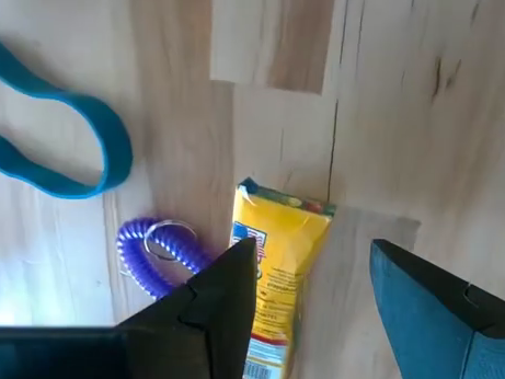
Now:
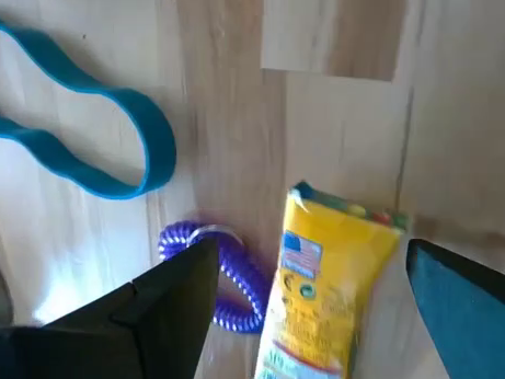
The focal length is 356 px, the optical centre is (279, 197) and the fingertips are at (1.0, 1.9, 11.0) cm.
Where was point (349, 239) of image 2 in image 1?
[289, 226]
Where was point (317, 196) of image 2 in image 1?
[261, 191]
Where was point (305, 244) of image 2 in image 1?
[252, 232]
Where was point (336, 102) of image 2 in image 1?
[276, 110]
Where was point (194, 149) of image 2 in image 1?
[149, 151]
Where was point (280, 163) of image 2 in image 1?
[229, 162]
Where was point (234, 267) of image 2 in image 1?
[190, 257]
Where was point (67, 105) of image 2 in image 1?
[18, 108]
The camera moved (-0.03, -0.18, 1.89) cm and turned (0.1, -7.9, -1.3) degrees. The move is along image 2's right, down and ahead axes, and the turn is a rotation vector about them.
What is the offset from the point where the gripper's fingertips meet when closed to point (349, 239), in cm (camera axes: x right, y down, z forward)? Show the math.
In image 1: (289, 226)
Lens distortion: small
Without the rotation = (289, 226) rotated by (-0.1, 7.9, 1.3) degrees = (338, 228)
Parallax in x = 338 − 349 = -11 px
Pixels from centre = 338 − 279 = 59 px
Depth = (focal length × move right − pixels from centre × move ahead) / parallax = (356 × (-0.03) − 59 × 1.89) / (-11) = (-10.68 − 111.51) / (-11) = -122.19 / (-11) = 11.1 cm
Right of the camera = (x − centre x) × depth / focal length = (349 − 279) × 11.1 / 356 = 2.2 cm
Down from the camera = (y − centre y) × depth / focal length = (239 − 197) × 11.1 / 356 = 1.3 cm
From the fingertips = (right, down, depth) − fingertips = (2.2, 1.3, 11.1) − (1.0, 1.9, 11.0) = (1.2, -0.6, 0.1) cm
Would closing now pinch that exact spot? yes
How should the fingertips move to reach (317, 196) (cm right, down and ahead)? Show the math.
In image 1: (261, 191)
Lens distortion: small
Without the rotation = (261, 191) rotated by (-0.1, 7.9, 1.3) degrees = (310, 192)
Parallax in x = 310 − 317 = -7 px, too small to triangulate
Estimated depth ≈ 10.7 cm
Right of the camera = (x − centre x) × depth / focal length = (317 − 279) × 10.7 / 356 = 1.1 cm
Down from the camera = (y − centre y) × depth / focal length = (196 − 197) × 10.7 / 356 = 0.0 cm
From the fingertips = (right, down, depth) − fingertips = (1.1, 0.0, 10.7) − (1.0, 1.9, 11.0) = (0.1, -1.9, -0.3) cm
Would closing now pinch that exact spot? no
